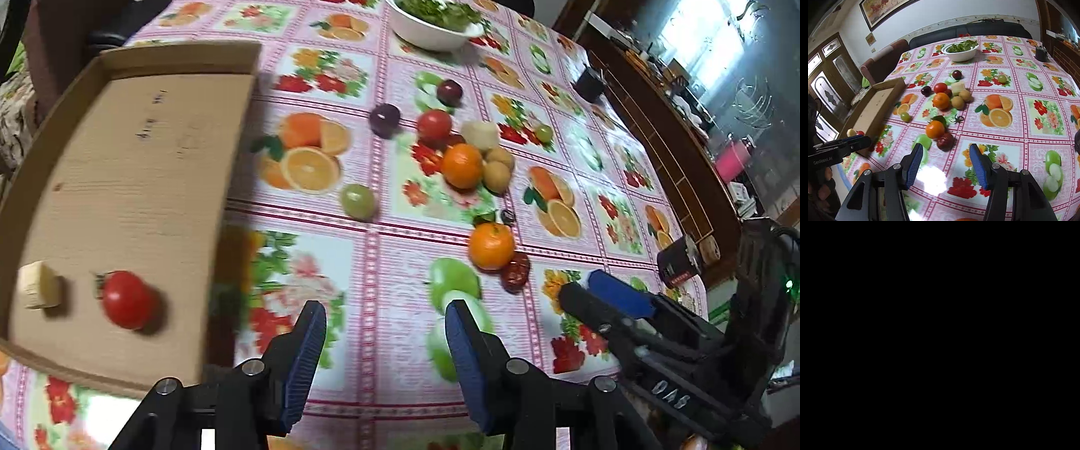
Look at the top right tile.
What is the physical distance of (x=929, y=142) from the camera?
0.19 meters

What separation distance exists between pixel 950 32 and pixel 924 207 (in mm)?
1643

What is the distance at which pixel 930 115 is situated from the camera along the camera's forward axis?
23.8 cm

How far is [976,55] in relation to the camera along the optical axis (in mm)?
391

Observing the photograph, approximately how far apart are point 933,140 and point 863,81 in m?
2.81

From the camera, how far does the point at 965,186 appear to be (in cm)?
12.0

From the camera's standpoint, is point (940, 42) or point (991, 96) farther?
point (940, 42)

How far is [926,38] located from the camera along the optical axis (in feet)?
4.42

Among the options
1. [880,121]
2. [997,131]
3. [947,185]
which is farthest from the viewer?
[880,121]

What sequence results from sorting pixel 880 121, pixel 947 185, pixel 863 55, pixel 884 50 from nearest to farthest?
pixel 947 185, pixel 880 121, pixel 884 50, pixel 863 55

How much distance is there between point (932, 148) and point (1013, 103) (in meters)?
0.19

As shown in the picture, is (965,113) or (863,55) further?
(863,55)

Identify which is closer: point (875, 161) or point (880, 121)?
point (875, 161)

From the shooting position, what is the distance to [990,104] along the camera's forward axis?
0.21 m

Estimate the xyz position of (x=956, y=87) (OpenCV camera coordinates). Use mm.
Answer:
(28, -52, 241)

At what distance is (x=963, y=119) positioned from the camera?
20.4 cm

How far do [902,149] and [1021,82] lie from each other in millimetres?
329

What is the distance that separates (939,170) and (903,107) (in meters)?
0.20

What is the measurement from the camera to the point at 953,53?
36.3 cm

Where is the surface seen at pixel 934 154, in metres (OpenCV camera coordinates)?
(-0.016, 0.074, 0.171)

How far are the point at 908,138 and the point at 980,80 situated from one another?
0.767ft

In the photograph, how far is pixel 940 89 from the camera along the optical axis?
25.7cm

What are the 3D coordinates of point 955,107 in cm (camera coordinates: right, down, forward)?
(2.3, -0.7, 21.9)
